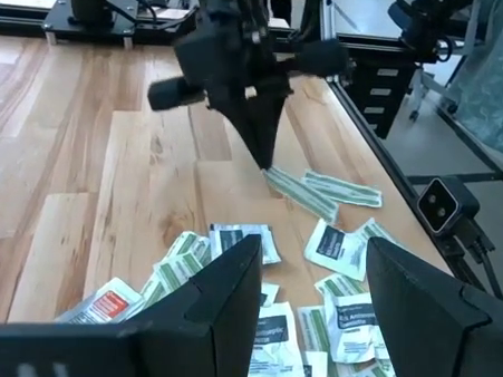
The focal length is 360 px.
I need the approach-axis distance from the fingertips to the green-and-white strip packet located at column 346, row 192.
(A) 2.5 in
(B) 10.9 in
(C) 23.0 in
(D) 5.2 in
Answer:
B
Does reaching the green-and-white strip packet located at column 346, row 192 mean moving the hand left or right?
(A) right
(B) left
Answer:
A
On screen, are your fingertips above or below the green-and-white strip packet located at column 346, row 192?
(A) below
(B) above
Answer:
A
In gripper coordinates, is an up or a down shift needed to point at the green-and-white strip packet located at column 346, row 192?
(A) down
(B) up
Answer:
A
